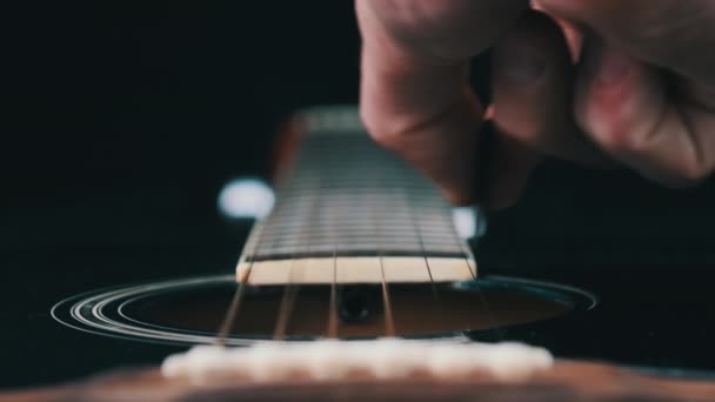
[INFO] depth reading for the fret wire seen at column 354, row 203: 0.354 metres
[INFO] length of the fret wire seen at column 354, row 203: 0.048 metres
